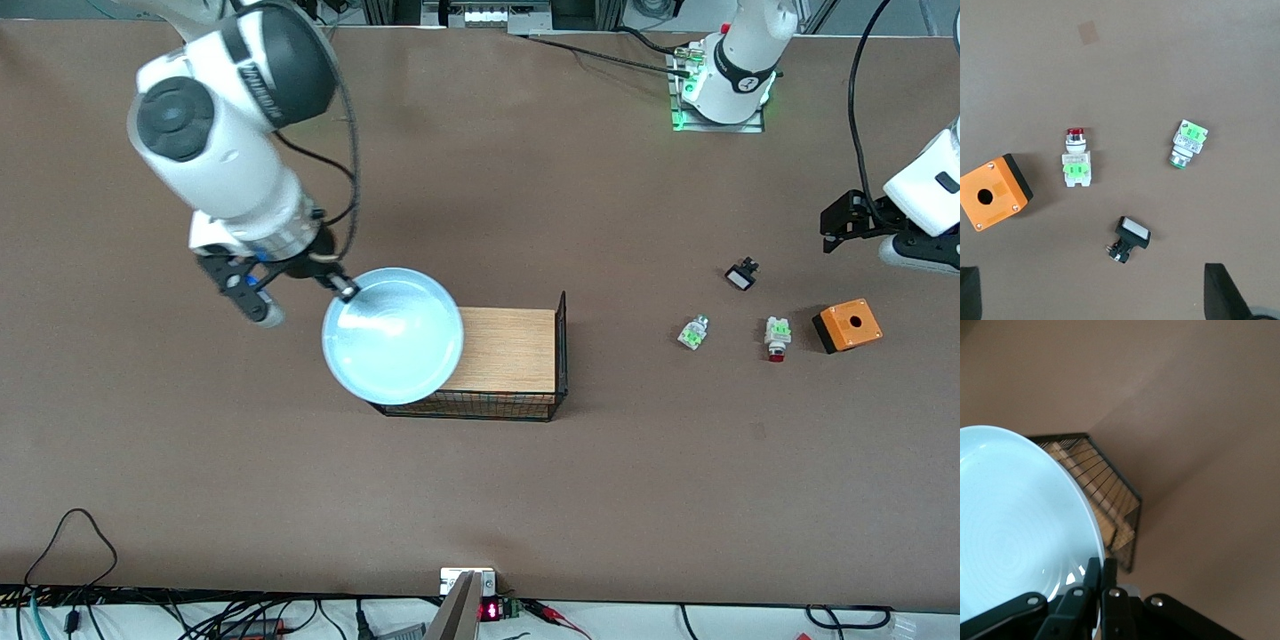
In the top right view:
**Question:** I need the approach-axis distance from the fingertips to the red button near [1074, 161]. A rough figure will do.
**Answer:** 0.37 meters

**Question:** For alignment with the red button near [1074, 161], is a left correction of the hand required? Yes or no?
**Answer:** yes

